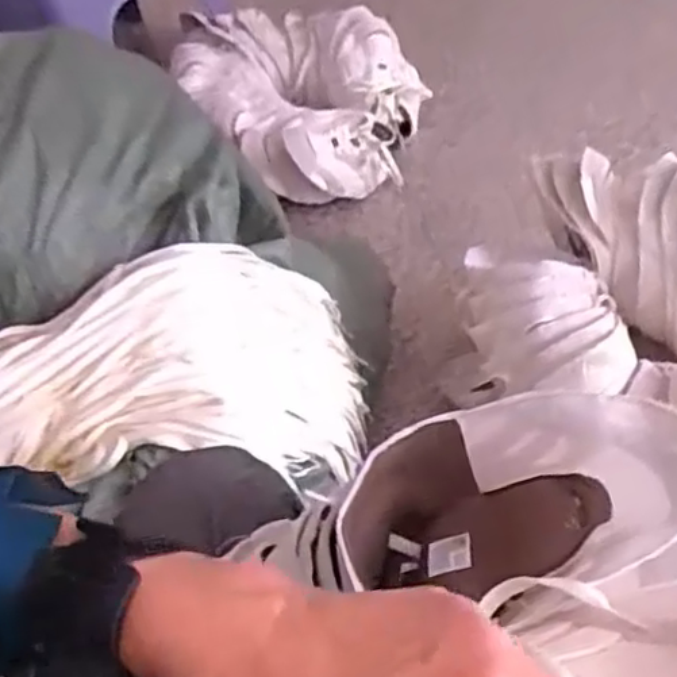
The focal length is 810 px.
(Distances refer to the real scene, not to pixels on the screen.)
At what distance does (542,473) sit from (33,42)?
2.428ft

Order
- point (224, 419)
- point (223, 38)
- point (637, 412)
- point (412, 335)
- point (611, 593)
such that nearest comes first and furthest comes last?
point (611, 593)
point (637, 412)
point (224, 419)
point (412, 335)
point (223, 38)

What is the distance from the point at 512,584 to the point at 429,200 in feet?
3.51

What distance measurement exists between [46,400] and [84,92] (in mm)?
340

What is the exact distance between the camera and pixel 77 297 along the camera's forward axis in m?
0.83

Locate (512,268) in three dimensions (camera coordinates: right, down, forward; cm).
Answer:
(18.7, -7.3, 87.5)

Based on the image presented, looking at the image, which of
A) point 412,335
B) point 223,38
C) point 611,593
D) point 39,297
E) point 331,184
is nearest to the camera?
point 611,593

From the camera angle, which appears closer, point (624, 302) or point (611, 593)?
point (611, 593)

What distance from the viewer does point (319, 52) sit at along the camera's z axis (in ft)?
4.74

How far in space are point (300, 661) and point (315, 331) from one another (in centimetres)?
66.5

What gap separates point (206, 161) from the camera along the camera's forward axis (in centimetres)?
86.2

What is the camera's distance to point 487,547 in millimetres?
464

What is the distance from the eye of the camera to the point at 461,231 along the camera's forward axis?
1329 mm

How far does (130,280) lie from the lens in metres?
0.81

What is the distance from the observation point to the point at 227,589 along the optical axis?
27.6 cm

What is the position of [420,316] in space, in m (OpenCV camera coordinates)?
(0.125, -0.030, 1.227)

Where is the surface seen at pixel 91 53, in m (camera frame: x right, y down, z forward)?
(-0.262, -0.300, 0.960)

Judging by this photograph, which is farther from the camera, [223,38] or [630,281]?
[223,38]

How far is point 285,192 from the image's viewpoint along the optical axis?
1.40 m

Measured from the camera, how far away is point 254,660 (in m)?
0.25

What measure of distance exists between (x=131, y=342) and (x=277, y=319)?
0.16 m

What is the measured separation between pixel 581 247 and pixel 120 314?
0.55 meters

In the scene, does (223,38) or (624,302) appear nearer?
(624,302)
